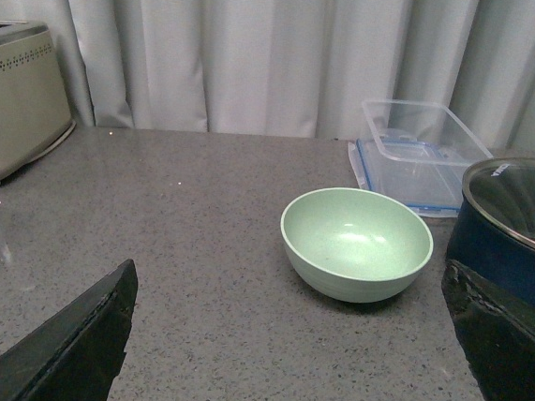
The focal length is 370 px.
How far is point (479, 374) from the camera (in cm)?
8.6
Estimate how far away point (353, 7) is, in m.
0.56
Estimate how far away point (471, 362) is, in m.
0.09
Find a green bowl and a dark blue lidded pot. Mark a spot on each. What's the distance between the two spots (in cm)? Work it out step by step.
Green bowl: at (356, 244), depth ~ 39.7 cm
Dark blue lidded pot: at (509, 228), depth ~ 28.9 cm
Difference across the image ~ 9.4 cm
Depth difference = 39.7 - 28.9 = 10.8 cm
Straight-line distance = sqrt(difference across the image**2 + depth difference**2) = sqrt(9.4**2 + 10.8**2) = 14.3 cm
